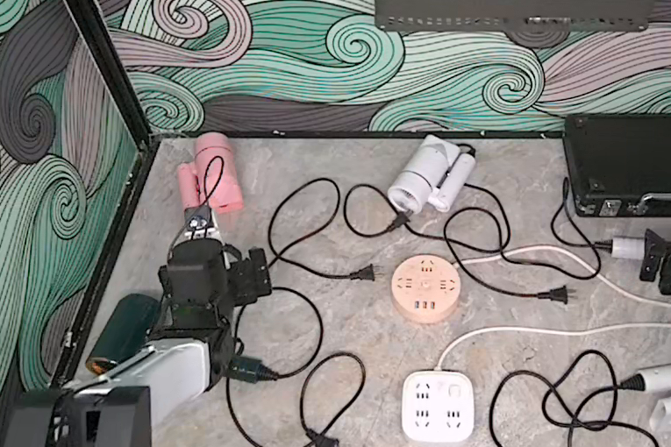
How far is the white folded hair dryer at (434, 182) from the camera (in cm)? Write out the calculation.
True span: about 12.2 cm
Endpoints: (403, 166), (466, 198)
Span in pixels = sqrt((466 - 403)^2 + (198 - 166)^2) = 71 px
Focal length: about 640 px
Distance from the camera = focal length * true span / span in pixels = 640 * 12.2 / 71 = 110.0 cm
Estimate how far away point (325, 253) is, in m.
1.07
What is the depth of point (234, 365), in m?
0.89
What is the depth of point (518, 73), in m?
1.18
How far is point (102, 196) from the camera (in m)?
1.14
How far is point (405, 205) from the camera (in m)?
1.09
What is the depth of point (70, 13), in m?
1.03
